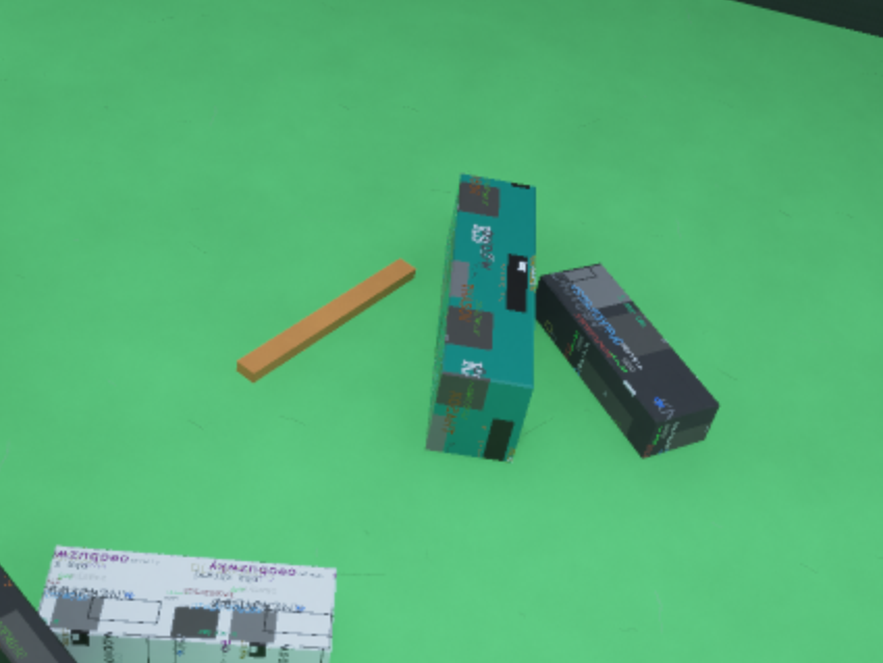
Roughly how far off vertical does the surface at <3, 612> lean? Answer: 90°
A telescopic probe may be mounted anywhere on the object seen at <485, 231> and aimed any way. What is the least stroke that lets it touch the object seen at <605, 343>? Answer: 0.6 cm
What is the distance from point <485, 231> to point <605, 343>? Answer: 6.9 cm
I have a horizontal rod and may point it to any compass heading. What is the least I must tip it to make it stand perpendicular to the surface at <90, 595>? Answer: 90°
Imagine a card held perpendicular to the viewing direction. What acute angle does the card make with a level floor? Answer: 49°
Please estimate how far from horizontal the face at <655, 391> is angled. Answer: 0°
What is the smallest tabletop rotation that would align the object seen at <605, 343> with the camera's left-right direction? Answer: 63°
